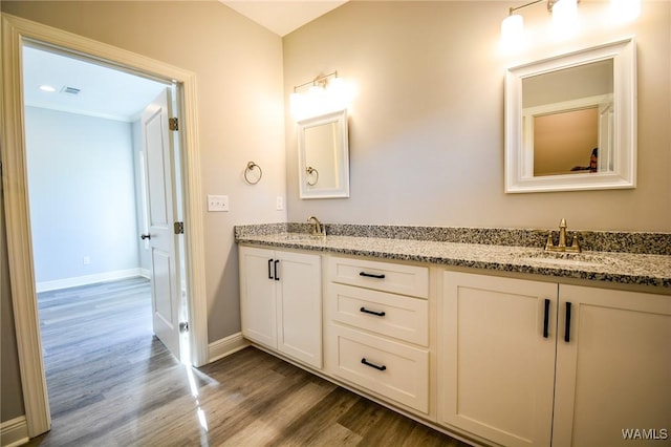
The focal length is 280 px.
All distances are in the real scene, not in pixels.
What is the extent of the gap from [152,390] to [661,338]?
2430 millimetres

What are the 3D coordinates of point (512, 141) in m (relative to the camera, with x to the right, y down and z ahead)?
(0.96, -0.45, 1.52)

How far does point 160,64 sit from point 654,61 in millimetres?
2584

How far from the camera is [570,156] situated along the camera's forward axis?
139 centimetres

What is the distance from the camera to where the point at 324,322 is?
1.72m

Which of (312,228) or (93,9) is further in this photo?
(312,228)

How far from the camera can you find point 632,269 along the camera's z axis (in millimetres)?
974

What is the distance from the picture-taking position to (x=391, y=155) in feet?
6.43

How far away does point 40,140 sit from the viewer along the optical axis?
3797 mm

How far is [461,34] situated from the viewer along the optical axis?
165cm

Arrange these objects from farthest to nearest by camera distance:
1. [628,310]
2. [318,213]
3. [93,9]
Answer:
1. [318,213]
2. [93,9]
3. [628,310]

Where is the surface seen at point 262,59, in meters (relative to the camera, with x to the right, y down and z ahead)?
(-0.62, -1.40, 2.38)

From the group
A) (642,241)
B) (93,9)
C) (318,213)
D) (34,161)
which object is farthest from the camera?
(34,161)

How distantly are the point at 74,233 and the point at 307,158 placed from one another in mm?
4015

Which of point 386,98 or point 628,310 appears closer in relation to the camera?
point 628,310

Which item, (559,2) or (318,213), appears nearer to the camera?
(559,2)

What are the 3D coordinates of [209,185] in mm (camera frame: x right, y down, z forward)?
(-925, -280, 2039)

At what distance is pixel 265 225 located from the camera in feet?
7.95

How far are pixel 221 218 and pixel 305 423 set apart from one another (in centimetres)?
145

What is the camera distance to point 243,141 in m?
2.25

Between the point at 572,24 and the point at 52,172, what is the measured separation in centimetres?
568

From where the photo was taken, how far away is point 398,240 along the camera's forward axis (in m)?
1.87

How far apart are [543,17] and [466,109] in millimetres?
527
